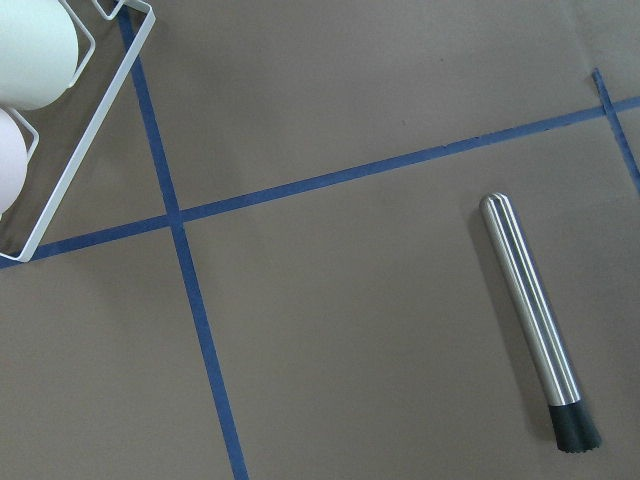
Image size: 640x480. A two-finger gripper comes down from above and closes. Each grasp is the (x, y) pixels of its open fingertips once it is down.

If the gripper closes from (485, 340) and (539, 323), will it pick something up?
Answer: No

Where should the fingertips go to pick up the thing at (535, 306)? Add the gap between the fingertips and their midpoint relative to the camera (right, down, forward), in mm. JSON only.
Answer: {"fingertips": [[506, 325], [559, 308]], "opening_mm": 50, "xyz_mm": [175, 61, 384]}

